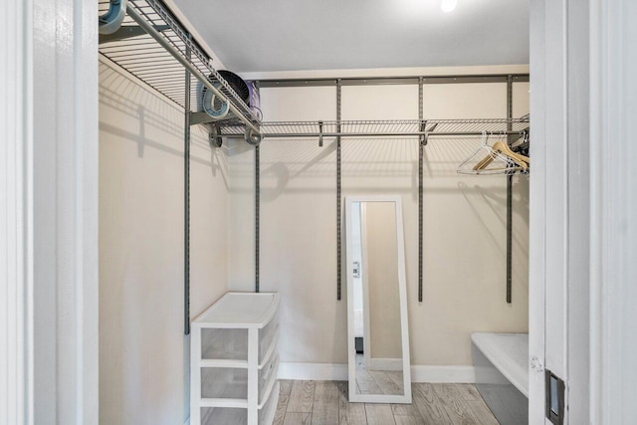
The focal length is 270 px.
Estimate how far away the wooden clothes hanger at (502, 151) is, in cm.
170.9
